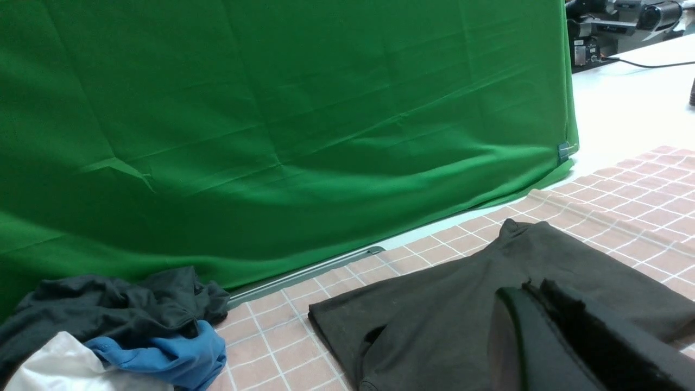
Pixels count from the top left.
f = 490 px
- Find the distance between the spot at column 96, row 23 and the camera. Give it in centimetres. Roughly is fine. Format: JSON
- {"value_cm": 54}
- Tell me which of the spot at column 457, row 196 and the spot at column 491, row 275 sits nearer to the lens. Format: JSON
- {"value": "spot at column 491, row 275"}
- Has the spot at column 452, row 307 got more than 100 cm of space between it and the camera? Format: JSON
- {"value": false}
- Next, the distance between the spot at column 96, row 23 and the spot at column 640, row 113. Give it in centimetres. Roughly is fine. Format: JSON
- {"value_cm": 113}
